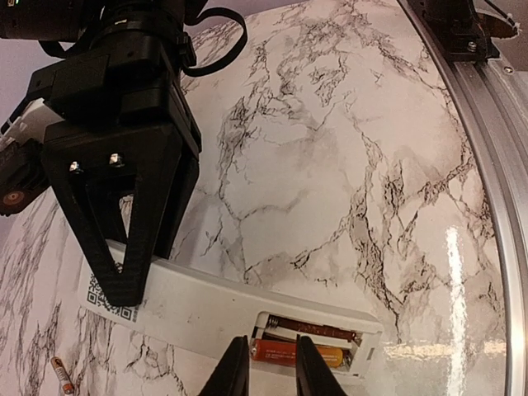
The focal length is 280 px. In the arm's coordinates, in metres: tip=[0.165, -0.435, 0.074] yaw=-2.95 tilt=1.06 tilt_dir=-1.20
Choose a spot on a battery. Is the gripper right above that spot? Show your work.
Battery: at (275, 352)
Where the gripper would land: (286, 352)
Gap right in the image ≈ -0.004 m
Gap up in the image ≈ 0.000 m
Image right, in the arm's axes = (cos(yaw), sin(yaw)) = (cos(-2.95), sin(-2.95)) = (-0.982, -0.190)
Image up, in the arm's axes = (-sin(yaw), cos(yaw)) = (0.190, -0.982)
Move = gap right × image right + gap up × image up = -0.004 × (-0.982, -0.190) + 0.000 × (0.190, -0.982) = (0.004, 0.001) m
Target = tip + move = (0.165, -0.435) + (0.004, 0.001) = (0.169, -0.434) m
Distance to move = √(0.004² + 0.001²) = 0.004 m
Lined up (within 0.02 m)? 0.004 < 0.02, so yes
